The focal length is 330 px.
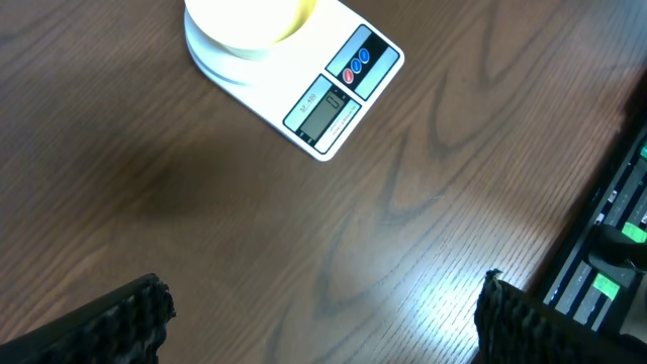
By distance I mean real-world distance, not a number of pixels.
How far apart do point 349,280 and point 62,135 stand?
33.9 cm

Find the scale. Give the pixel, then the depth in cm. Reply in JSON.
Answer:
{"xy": [324, 101], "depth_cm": 34.1}

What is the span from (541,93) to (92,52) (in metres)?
0.506

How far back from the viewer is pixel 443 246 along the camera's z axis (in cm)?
34.3

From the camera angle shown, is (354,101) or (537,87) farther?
(537,87)

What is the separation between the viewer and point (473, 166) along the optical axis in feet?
1.169

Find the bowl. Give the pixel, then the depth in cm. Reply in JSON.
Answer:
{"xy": [248, 20], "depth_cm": 31.6}

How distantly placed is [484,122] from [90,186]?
42.9 cm

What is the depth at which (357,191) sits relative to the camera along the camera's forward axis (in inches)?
13.71

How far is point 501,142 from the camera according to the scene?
36.1cm

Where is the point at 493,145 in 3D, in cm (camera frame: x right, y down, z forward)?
(18.5, -4.1, 36.0)

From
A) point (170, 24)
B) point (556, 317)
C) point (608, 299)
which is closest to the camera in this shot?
point (556, 317)

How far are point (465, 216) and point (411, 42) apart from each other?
204 mm

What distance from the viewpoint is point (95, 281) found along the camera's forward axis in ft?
1.072

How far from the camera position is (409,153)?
356mm

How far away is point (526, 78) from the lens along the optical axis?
37.3 centimetres

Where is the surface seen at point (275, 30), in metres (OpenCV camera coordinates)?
(-0.050, -0.150, 0.324)

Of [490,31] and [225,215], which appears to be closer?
[225,215]

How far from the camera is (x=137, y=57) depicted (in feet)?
1.182
